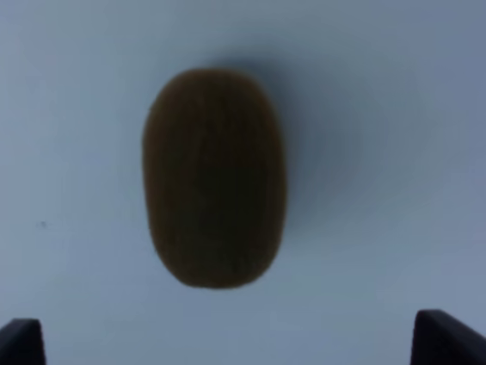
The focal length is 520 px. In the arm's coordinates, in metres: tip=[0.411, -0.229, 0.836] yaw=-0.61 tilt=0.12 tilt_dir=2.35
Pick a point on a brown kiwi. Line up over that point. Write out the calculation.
Brown kiwi: pixel (215, 176)
Where the gripper would land: (244, 228)
Gap right in the picture ≈ -0.010 m
Gap up in the picture ≈ 0.018 m
Picture right, in the arm's axes = (cos(yaw), sin(yaw)) = (cos(-0.61), sin(-0.61)) = (0.820, -0.573)
Picture up, in the arm's axes = (-sin(yaw), cos(yaw)) = (0.573, 0.820)
Move = gap right × picture right + gap up × picture up = -0.010 × (0.820, -0.573) + 0.018 × (0.573, 0.820) = (0.002, 0.020) m
Goal = tip + move = (0.411, -0.229) + (0.002, 0.020) = (0.413, -0.209) m
Length of the move = √(0.002² + 0.020²) = 0.02010 m
Lined up before the move (within 0.02 m)? 0.02010 ≥ 0.02, so no
